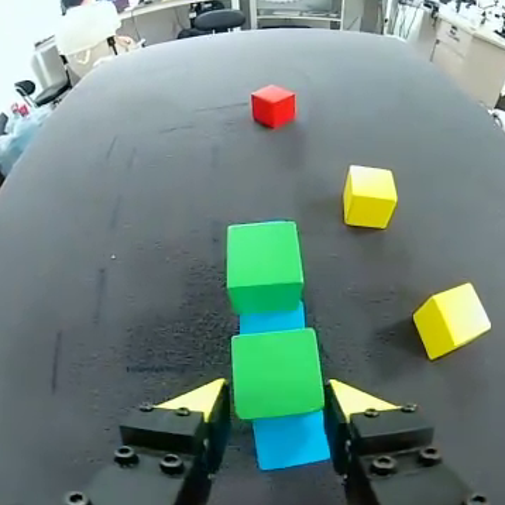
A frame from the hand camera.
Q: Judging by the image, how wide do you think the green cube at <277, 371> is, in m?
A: 0.029 m
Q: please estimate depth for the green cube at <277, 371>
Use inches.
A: 3.8 in
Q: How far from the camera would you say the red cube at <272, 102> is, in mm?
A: 237 mm
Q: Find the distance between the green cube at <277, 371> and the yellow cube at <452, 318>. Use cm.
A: 10.1 cm
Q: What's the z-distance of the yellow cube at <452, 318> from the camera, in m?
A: 0.136 m
